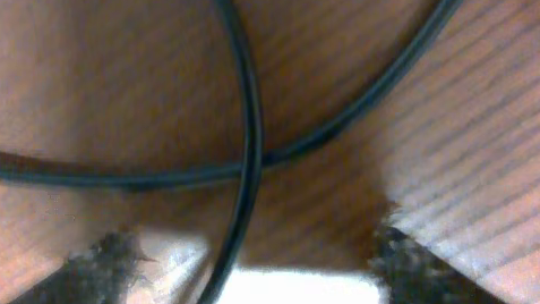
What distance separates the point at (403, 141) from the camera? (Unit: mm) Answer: I'd estimate 92 millimetres.
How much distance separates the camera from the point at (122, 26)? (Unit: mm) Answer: Roughly 84 millimetres.
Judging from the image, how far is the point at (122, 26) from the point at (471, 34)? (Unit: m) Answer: It comes to 0.081 metres.
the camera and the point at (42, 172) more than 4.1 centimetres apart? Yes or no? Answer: yes
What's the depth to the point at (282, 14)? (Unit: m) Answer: Close to 0.084 metres.
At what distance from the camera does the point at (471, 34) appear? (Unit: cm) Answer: Roughly 8.5 centimetres from the viewpoint.
